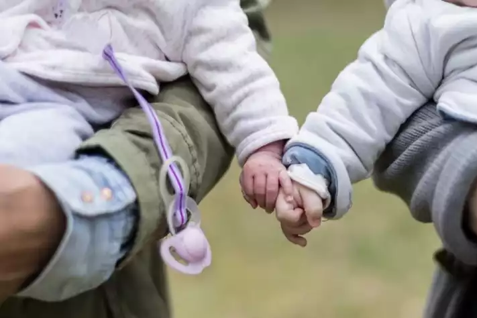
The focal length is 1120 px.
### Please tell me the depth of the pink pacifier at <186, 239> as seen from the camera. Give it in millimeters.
I'd say 1005 mm.

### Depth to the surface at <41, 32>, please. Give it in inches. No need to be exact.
Its depth is about 43 in.

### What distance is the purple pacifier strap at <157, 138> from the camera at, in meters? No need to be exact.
Maybe 1.00 m.

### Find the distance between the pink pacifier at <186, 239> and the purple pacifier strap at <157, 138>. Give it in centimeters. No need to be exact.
My estimate is 9 cm.

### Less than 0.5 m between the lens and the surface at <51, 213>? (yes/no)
no

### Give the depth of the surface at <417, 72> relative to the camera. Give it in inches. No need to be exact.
That's 42 in.

